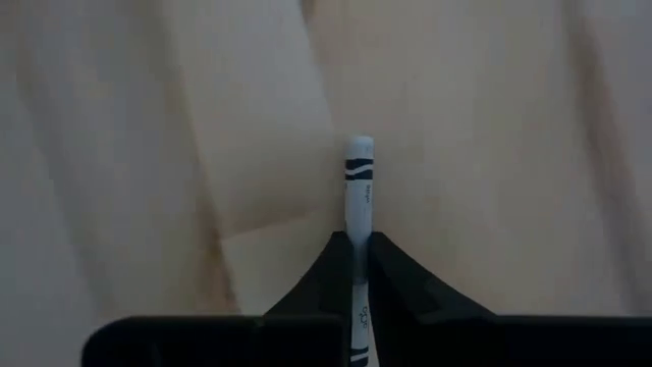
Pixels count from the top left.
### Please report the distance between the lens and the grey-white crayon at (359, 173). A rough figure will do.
101 mm.

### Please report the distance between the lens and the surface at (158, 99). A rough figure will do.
105 mm.

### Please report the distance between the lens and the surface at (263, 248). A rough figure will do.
109 mm.

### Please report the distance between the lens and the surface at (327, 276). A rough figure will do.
71 mm.

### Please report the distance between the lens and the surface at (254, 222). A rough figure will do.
108 mm.

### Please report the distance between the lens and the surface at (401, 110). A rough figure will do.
109 mm.

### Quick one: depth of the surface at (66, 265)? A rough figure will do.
106 mm.

